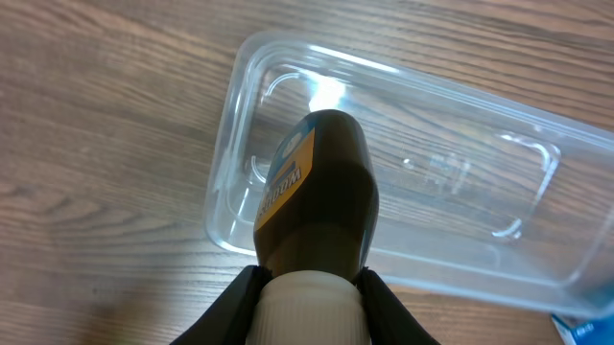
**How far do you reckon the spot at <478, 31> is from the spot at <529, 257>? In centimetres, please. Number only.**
24.7

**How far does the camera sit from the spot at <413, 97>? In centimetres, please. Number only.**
27.6

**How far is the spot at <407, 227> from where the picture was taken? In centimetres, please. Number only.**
31.3

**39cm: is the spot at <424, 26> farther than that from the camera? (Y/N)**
N

